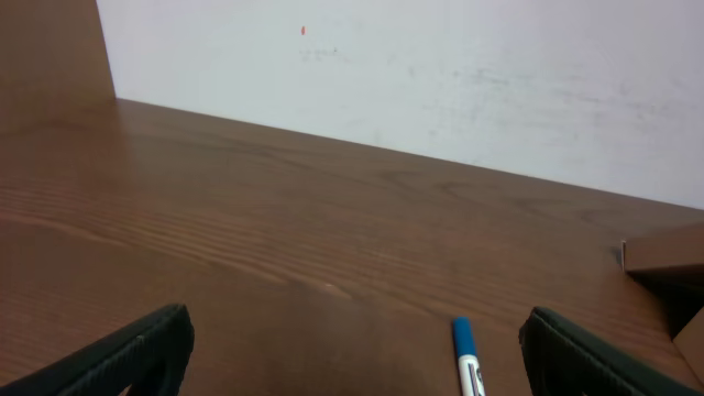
Prompt: Take the blue cap at 465,348 as the reference point: in the frame, is the box at 663,254 up or down from it?
Response: up

Prompt: Judging by the photo, is the box at 663,254 more to the left or more to the right than the blue cap at 465,348?
Response: right

Prompt: With the box at 663,254 as the reference, is the blue marker at 470,375 to its left or right in the image?
Response: left

Prompt: Direction in the image for moving the box at 663,254 to the blue marker at 470,375? Answer up or down.
Response: down

